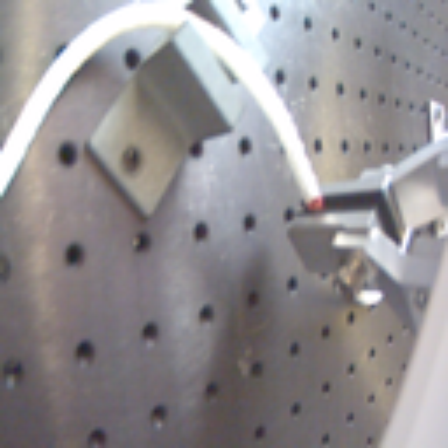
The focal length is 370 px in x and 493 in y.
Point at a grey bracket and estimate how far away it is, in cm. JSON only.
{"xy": [180, 96], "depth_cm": 11.8}
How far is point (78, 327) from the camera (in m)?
0.111
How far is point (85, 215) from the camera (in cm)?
11.3
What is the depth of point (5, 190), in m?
0.096
